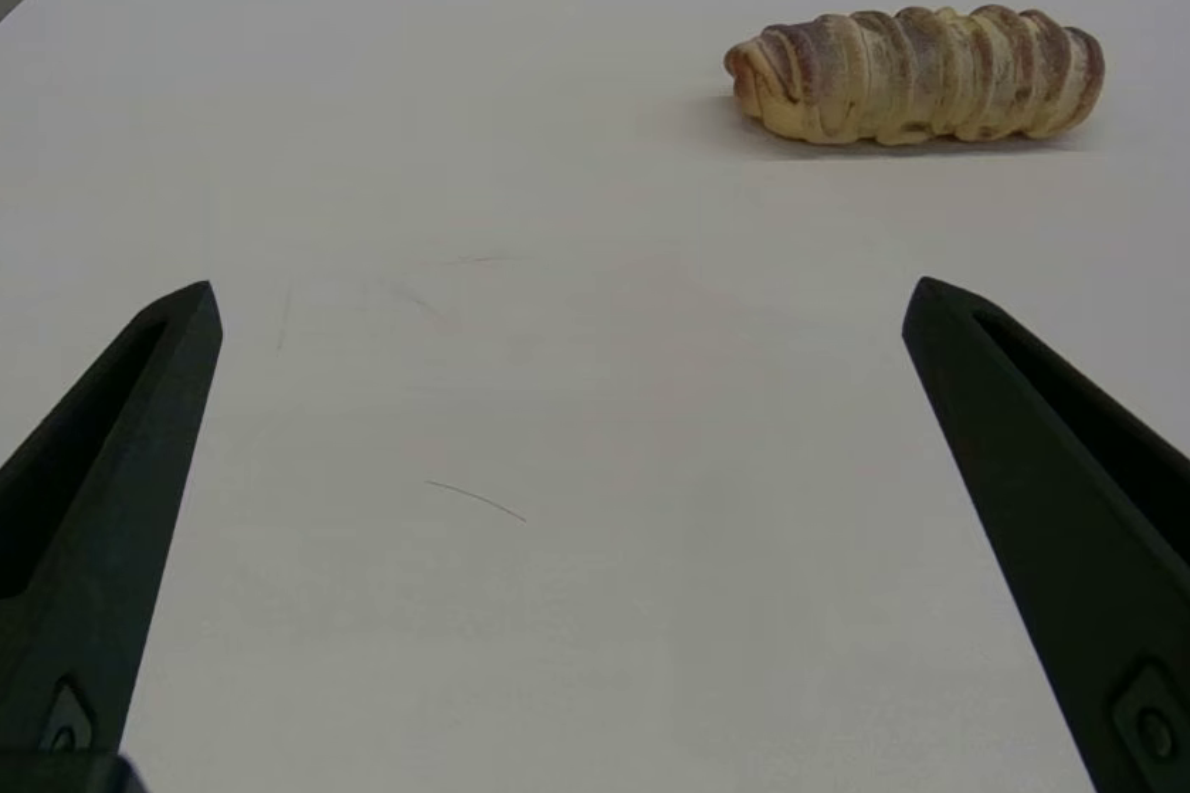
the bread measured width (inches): 2
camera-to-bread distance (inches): 14
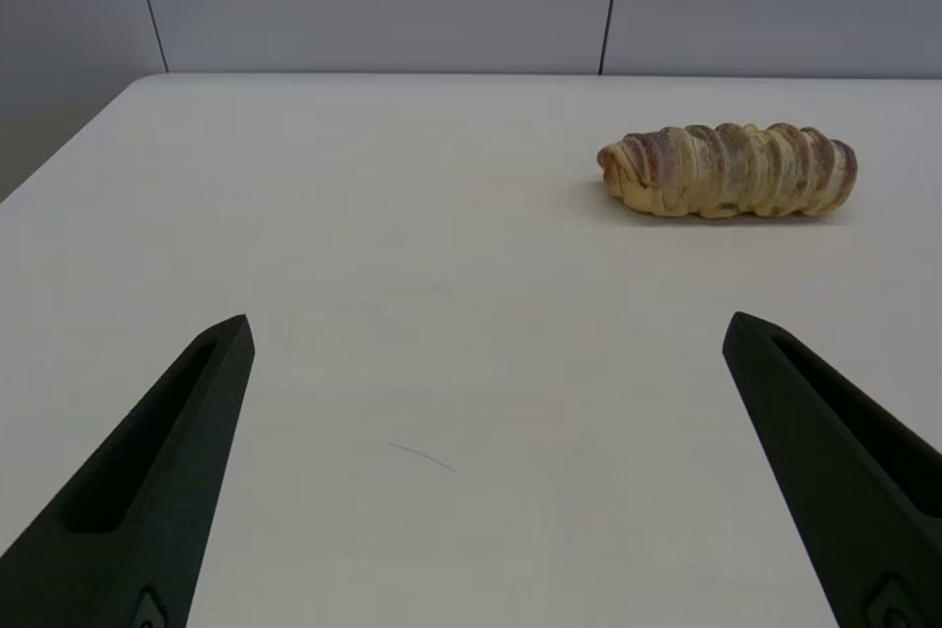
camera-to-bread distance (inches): 14
